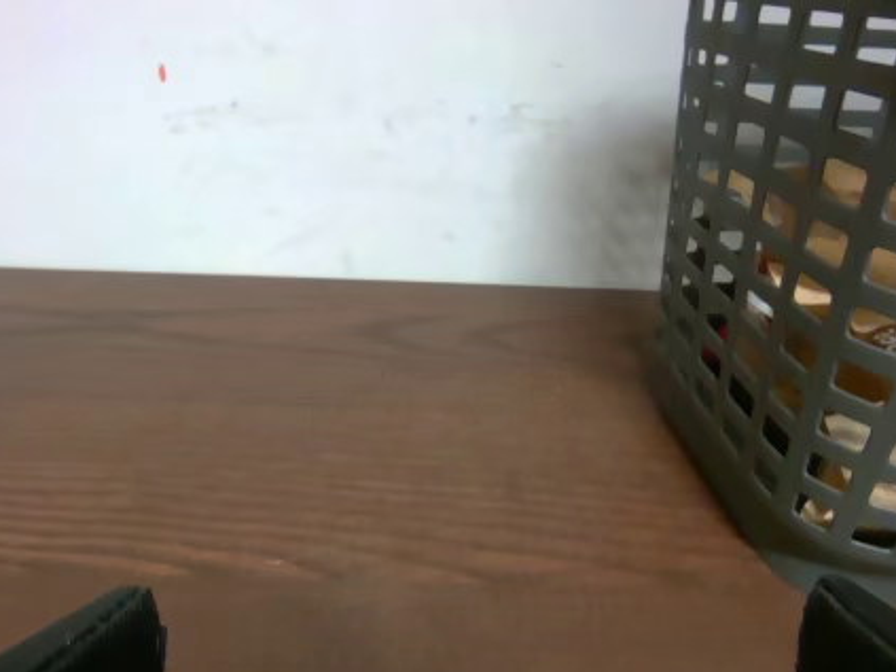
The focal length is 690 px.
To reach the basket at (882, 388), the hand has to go right.
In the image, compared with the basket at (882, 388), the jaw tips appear lower.
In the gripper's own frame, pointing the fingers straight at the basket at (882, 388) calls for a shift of 0.175 m to the right and 0.048 m down.
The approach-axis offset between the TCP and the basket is 0.169 m.
